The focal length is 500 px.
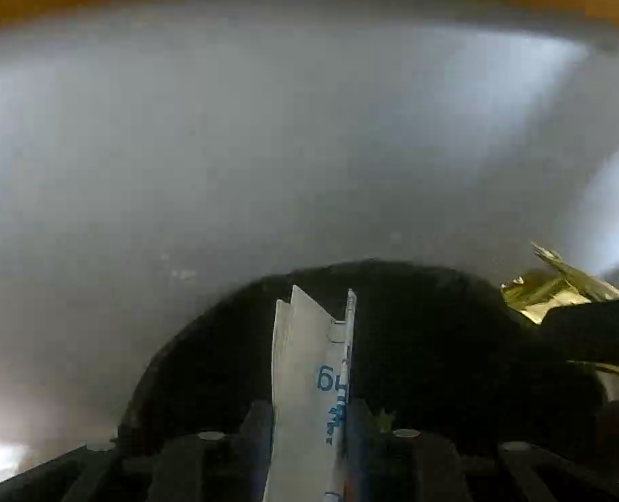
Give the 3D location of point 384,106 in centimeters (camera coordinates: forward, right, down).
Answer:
(17.7, 2.7, -5.2)

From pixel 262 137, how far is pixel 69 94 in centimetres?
6.8

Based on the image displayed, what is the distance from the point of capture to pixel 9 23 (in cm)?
9.2

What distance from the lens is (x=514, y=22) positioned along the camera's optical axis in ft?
0.497

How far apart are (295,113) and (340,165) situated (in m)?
0.036

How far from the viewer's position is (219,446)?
0.321 feet

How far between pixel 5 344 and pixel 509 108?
0.912ft

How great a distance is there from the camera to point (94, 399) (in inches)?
12.64

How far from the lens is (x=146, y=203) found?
0.613ft

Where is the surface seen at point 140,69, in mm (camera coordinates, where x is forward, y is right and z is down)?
(138, -50, -55)

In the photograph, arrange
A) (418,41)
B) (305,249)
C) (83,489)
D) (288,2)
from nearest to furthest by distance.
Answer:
(83,489) < (288,2) < (418,41) < (305,249)

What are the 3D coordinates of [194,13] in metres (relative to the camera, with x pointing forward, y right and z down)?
(0.126, -0.031, -0.066)

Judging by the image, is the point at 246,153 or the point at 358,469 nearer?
the point at 358,469

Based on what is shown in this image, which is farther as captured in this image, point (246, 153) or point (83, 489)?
point (246, 153)

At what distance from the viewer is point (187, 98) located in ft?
0.499

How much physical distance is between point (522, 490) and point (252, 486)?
5.5 centimetres

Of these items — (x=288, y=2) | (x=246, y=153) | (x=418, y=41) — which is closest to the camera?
(x=288, y=2)

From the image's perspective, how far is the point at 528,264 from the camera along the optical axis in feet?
1.065

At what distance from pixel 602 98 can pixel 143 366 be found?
296 millimetres

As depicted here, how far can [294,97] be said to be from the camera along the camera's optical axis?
0.163 metres

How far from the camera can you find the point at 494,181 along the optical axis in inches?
9.18

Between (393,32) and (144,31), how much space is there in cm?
7.6
